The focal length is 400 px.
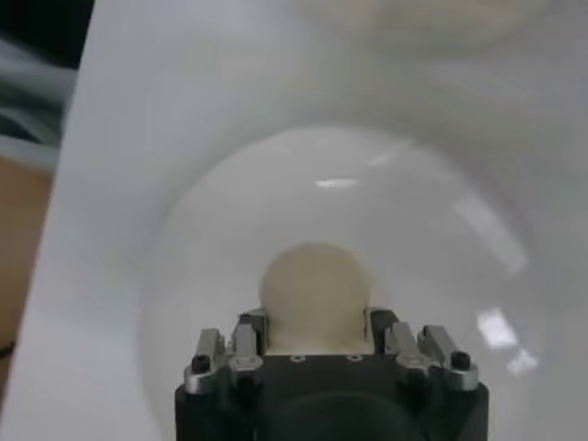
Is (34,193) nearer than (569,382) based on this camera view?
No

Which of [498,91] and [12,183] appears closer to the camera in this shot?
[498,91]

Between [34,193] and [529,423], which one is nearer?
[529,423]

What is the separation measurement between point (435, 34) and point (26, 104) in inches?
33.74

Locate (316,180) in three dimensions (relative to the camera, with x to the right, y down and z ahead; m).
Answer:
(0.018, -0.031, 0.309)

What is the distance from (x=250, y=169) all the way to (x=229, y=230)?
50mm

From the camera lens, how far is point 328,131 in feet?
1.008

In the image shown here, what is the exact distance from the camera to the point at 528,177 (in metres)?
0.326

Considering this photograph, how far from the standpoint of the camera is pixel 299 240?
31.4 cm

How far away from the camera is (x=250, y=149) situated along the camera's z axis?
0.985ft

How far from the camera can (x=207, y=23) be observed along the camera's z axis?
1.069 ft

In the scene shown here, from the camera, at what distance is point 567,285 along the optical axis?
1.063 ft

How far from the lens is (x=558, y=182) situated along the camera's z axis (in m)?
0.326

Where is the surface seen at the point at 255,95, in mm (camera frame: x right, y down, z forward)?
(-31, -102, 325)

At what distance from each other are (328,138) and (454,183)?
10.5 centimetres

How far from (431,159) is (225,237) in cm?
17.1

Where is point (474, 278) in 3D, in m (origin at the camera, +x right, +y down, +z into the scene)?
(0.146, 0.047, 0.315)

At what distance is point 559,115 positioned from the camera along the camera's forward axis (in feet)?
1.073

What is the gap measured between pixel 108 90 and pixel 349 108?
19.7 cm

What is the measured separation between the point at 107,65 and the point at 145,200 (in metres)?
0.115

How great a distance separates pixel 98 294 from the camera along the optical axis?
31.9 cm
